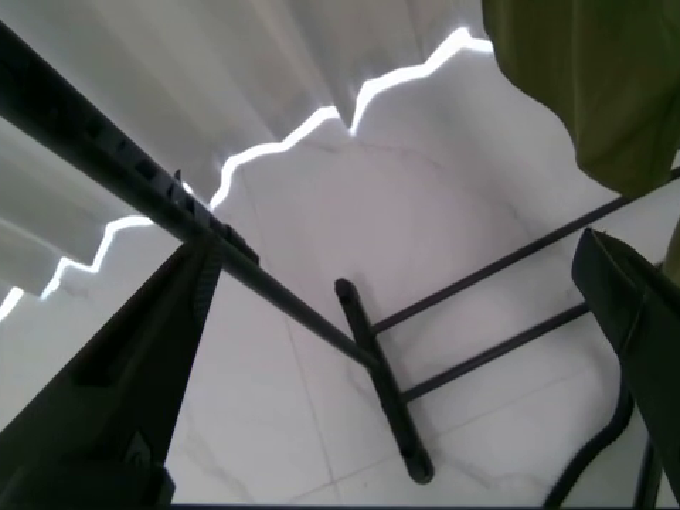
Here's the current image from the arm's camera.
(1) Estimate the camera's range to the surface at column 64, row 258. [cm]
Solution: 125.0 cm
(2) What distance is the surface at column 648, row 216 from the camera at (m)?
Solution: 0.802 m
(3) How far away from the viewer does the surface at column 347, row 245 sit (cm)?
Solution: 101.5 cm
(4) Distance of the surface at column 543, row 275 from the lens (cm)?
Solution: 83.0 cm
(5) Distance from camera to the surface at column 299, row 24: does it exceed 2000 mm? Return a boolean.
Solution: False
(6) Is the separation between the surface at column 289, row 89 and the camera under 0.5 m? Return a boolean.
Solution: False
